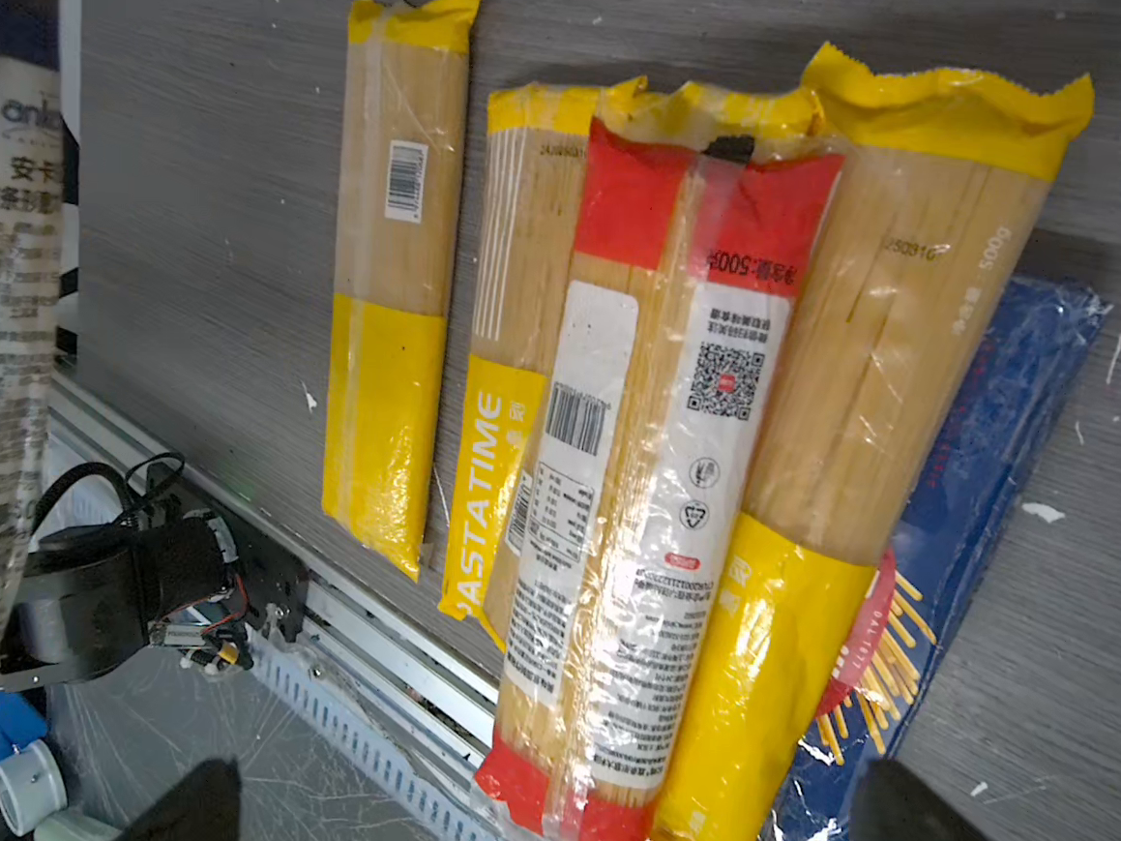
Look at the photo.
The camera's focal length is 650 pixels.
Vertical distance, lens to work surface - 11.8 in
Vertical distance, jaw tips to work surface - 8.8 in
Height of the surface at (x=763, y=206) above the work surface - 3.0 in
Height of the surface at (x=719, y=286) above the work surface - 3.3 in
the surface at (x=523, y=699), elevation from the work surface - 3.3 in
